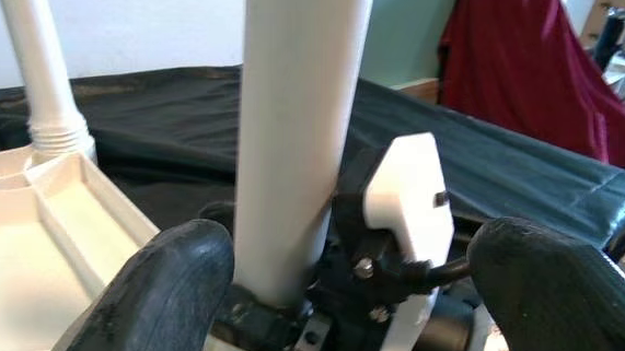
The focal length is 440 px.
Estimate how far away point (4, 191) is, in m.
0.369
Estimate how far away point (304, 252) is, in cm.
17.8
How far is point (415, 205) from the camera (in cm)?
15.7
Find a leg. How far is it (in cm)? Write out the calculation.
Pixel: (301, 118)
Endpoints: (238, 124), (345, 130)
Apparent span = √((345 - 238)² + (130 - 124)²) = 107 px
True span ≈ 3.9 cm
Distance = focal length · true span / apparent span = 440 · 3.9 / 107 = 16.0 cm
